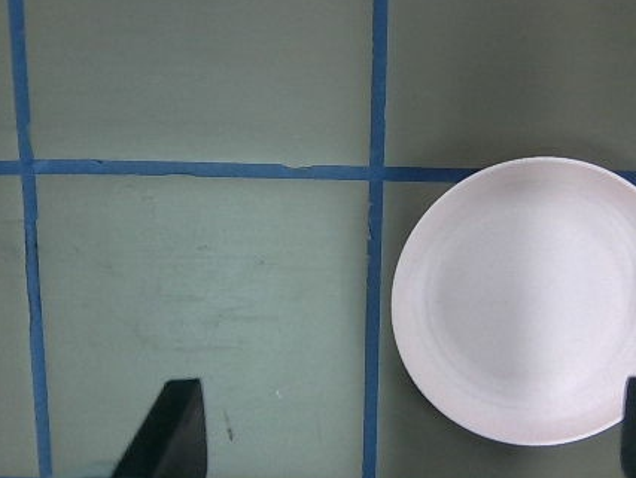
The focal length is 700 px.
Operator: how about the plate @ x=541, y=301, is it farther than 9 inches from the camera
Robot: yes
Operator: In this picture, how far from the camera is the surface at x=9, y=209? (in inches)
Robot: around 19.3 inches
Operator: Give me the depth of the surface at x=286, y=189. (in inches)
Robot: around 18.7 inches
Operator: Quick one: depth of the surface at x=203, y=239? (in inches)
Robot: around 19.1 inches
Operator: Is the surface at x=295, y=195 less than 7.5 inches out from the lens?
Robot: no
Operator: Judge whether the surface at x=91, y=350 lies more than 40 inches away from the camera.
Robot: no
